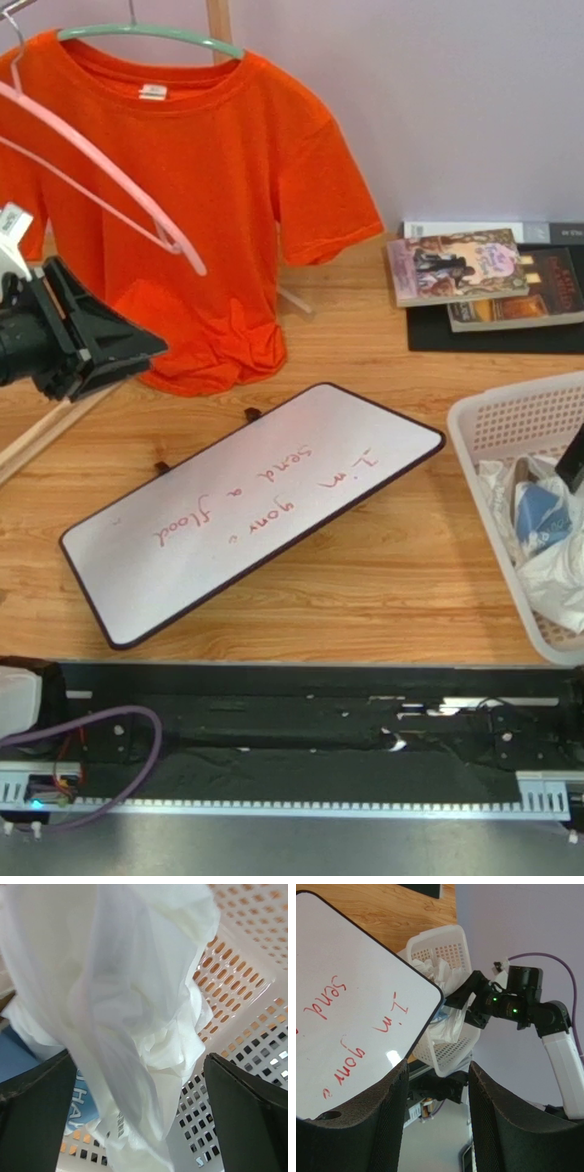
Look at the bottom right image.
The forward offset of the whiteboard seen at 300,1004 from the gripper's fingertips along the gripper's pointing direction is 17.5 cm.
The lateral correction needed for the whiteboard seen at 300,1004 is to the left.
